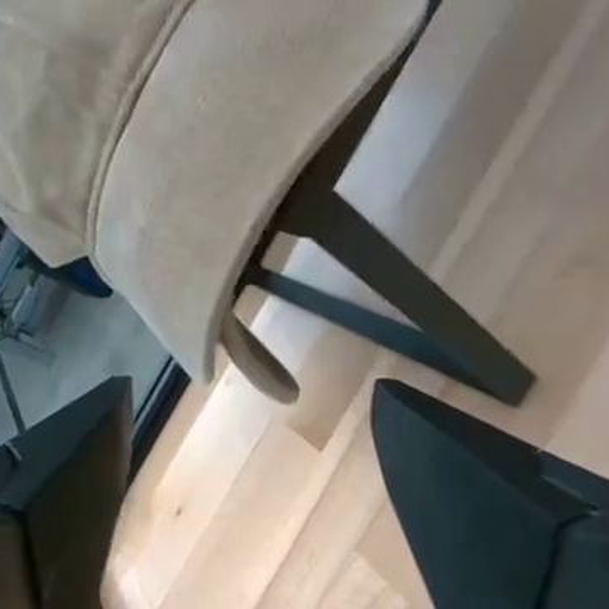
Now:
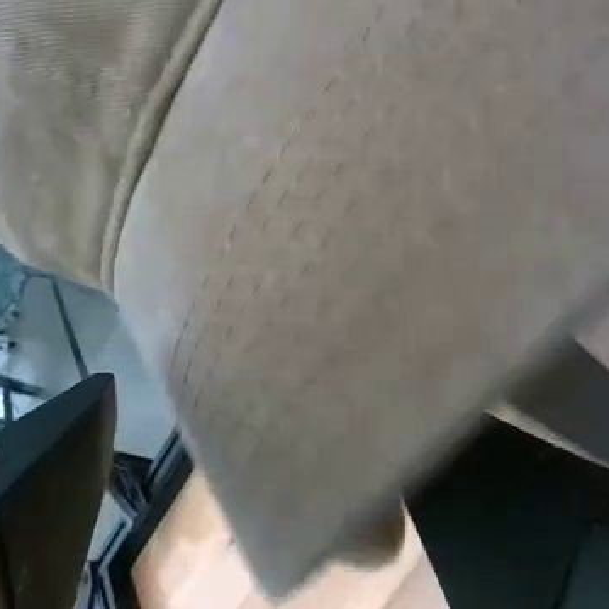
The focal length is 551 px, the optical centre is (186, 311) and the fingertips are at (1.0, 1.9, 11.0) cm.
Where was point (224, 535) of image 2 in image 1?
[173, 507]
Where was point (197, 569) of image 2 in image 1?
[147, 546]
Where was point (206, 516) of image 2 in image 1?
[157, 494]
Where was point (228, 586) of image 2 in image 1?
[171, 558]
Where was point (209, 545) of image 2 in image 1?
[158, 522]
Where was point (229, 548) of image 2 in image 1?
[177, 518]
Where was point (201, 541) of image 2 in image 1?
[151, 521]
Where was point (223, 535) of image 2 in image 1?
[171, 508]
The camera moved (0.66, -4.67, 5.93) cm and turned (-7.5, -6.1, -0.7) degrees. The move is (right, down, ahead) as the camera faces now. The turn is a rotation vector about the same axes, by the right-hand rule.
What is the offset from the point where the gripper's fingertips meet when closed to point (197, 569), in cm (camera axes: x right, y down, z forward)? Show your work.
In image 1: (147, 546)
Lens distortion: small
Without the rotation = (147, 546) rotated by (7.5, 6.1, 0.7) degrees = (204, 464)
Shift in y = 464 − 569 = -105 px
Pixels from centre = 464 − 311 = 153 px
Depth = (focal length × move down − pixels from centre × move ahead) / shift = (551 × (-4.67) − 153 × 5.93) / (-105) = (-2573.17 − 907.29) / (-105) = -3480.46 / (-105) = 33.1 cm
Right of the camera = (x − centre x) × depth / focal length = (197 − 186) × 33.1 / 551 = 0.7 cm
Down from the camera = (y − centre y) × depth / focal length = (569 − 311) × 33.1 / 551 = 15.5 cm
From the fingertips = (right, down, depth) − fingertips = (0.7, 15.5, 33.1) − (1.0, 1.9, 11.0) = (-0.3, 13.6, 22.1) cm
Between the fingers? no
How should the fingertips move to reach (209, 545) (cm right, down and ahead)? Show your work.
In image 1: (158, 522)
Lens distortion: small
Without the rotation = (158, 522) rotated by (7.5, 6.1, 0.7) degrees = (215, 443)
Shift in y = 443 − 545 = -102 px
Pixels from centre = 443 − 311 = 132 px
Depth = (focal length × move down − pixels from centre × move ahead) / shift = (551 × (-4.67) − 132 × 5.93) / (-102) = (-2573.17 − 782.76) / (-102) = -3355.93 / (-102) = 32.9 cm
Right of the camera = (x − centre x) × depth / focal length = (209 − 186) × 32.9 / 551 = 1.4 cm
Down from the camera = (y − centre y) × depth / focal length = (545 − 311) × 32.9 / 551 = 14.0 cm
From the fingertips = (right, down, depth) − fingertips = (1.4, 14.0, 32.9) − (1.0, 1.9, 11.0) = (0.4, 12.1, 21.9) cm
Between the fingers? no
